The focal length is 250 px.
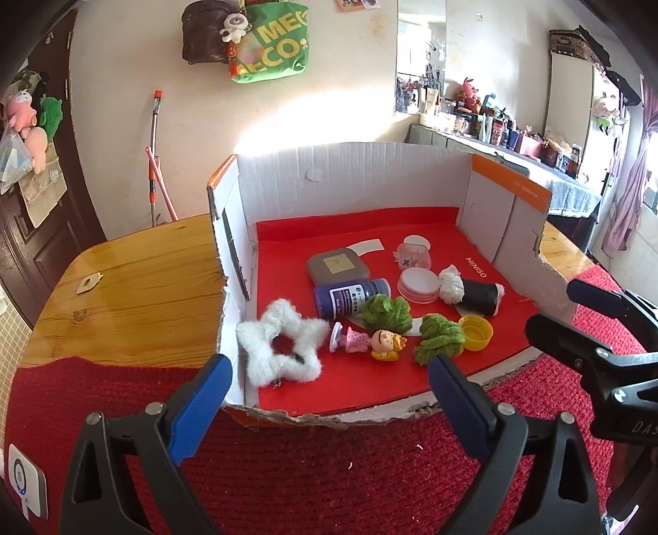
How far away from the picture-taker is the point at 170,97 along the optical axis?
82.9cm

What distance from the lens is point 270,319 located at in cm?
17.6

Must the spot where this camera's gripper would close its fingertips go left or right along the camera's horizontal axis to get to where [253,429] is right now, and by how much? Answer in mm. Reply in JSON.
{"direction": "left", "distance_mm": 48}

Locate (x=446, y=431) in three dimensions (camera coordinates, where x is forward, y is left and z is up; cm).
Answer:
(13.3, -7.7, -9.6)

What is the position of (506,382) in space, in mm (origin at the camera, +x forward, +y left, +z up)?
(153, -139, -77)

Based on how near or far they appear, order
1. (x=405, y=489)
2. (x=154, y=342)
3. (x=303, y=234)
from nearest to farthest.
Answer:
(x=405, y=489)
(x=154, y=342)
(x=303, y=234)

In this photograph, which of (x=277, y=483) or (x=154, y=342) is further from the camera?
(x=154, y=342)

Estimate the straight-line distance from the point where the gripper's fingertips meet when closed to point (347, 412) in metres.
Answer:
0.046

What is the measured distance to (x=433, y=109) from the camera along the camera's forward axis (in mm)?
977

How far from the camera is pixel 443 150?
9.92 inches

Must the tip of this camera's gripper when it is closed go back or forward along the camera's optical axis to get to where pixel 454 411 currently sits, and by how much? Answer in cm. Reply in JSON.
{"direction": "back", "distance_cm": 5.4}

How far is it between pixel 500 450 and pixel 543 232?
22.8 cm

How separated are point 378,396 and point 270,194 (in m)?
0.217

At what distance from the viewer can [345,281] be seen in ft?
0.658

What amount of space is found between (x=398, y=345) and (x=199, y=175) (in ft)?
4.586

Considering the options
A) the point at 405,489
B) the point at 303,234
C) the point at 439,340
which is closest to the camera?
the point at 405,489

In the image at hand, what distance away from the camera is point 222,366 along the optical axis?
9.8 centimetres

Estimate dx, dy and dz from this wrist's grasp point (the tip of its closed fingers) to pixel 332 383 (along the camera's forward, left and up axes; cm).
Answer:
(2.8, -0.2, -3.0)

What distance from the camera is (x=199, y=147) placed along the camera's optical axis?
105.0cm

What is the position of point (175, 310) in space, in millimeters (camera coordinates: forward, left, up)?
(218, 153, -25)

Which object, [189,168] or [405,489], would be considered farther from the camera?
[189,168]

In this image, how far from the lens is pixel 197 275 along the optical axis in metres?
0.258

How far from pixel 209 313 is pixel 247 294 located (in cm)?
4.2

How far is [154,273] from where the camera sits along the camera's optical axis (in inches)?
10.35

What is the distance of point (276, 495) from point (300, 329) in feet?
0.371

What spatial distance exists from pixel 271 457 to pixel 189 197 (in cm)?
146.4

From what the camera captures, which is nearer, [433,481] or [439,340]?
[433,481]
